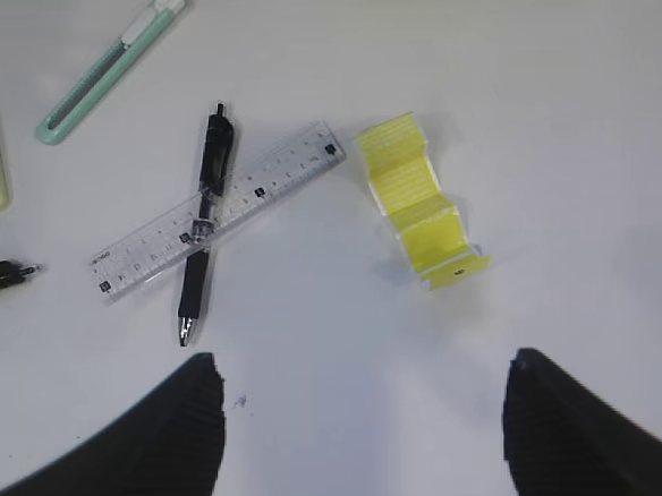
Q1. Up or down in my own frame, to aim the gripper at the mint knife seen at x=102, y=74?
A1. up

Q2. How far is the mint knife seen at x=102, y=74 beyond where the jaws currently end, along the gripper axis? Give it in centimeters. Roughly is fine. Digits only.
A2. 28

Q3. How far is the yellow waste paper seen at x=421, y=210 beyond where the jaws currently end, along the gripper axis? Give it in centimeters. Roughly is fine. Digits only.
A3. 20

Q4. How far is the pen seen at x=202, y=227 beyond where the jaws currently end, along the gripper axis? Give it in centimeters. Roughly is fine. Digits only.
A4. 20

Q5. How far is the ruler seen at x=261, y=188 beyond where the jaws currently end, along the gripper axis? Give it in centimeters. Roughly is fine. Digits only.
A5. 22

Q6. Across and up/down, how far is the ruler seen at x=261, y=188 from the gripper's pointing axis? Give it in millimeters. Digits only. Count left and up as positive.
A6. (+54, -29)

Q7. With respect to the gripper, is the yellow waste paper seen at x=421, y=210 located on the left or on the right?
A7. right

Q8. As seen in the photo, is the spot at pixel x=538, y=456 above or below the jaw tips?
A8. below

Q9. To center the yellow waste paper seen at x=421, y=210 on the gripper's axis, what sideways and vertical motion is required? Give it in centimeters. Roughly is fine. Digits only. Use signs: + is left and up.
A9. (-4, -4)

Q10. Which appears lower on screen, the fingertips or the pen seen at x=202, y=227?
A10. the fingertips

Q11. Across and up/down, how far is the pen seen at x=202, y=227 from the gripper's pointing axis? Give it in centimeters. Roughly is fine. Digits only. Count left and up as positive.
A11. (+9, -5)

